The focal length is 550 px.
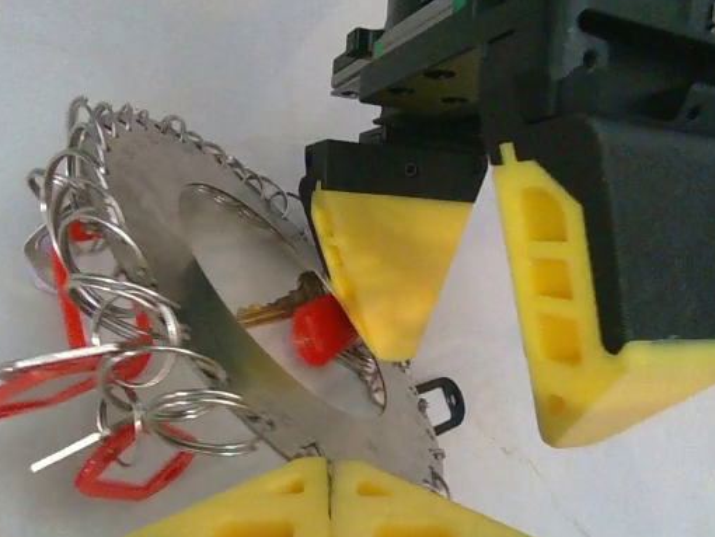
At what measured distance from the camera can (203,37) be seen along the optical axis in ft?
0.80

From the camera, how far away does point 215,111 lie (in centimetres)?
22.9

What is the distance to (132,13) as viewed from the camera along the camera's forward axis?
0.22m

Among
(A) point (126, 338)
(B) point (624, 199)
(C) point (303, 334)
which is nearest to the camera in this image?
(B) point (624, 199)

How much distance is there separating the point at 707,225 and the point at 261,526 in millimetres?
80

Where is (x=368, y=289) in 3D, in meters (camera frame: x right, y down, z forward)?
(0.003, 0.007, 0.182)

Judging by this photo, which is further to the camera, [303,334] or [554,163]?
[303,334]

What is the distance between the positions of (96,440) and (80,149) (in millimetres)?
74

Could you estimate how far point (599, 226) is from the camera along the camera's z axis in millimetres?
82

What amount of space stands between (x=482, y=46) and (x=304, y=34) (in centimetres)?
22.9

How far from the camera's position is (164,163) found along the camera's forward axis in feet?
0.52

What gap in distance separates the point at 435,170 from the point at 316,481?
5.15 inches

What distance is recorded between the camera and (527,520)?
239 millimetres

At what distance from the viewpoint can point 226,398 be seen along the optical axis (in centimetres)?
10.1

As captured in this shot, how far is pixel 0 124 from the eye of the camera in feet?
0.54

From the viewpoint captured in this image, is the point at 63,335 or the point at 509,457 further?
the point at 509,457

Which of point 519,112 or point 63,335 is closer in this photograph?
point 519,112

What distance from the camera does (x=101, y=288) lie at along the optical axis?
10.1 centimetres

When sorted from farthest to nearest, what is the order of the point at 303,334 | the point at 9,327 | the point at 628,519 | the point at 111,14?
1. the point at 628,519
2. the point at 111,14
3. the point at 303,334
4. the point at 9,327

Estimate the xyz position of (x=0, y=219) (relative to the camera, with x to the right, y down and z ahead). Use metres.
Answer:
(-0.102, -0.014, 0.152)

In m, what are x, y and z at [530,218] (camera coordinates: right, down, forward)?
(0.029, -0.008, 0.094)

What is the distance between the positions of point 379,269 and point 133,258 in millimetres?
92
